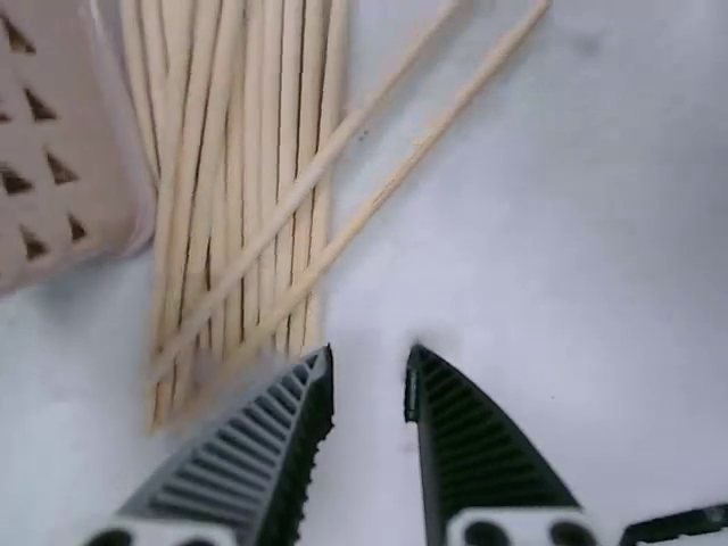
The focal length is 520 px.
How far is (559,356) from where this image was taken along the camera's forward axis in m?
0.19

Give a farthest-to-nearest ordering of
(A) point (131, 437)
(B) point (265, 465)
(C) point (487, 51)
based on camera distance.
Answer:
(A) point (131, 437) → (C) point (487, 51) → (B) point (265, 465)

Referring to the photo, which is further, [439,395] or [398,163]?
[398,163]

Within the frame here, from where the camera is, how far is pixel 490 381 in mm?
200

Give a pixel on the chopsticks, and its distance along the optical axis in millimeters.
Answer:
(239, 181), 172 millimeters

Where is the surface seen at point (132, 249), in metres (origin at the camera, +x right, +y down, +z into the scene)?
(-0.076, -0.006, 0.180)

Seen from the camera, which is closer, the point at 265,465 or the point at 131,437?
the point at 265,465

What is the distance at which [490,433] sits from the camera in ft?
0.34

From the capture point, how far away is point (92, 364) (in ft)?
0.67

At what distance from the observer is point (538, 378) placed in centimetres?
19.8

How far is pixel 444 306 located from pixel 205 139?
0.10m

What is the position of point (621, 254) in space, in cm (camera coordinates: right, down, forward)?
(9.2, -0.4, 17.8)

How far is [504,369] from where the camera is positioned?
0.20 m

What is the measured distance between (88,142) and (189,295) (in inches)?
2.36

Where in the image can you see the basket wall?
(57, 147)

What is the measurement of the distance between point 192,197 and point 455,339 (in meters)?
0.11

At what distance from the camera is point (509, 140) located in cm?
16.5

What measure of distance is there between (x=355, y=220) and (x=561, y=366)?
0.10 meters

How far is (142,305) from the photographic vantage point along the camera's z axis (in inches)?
7.58
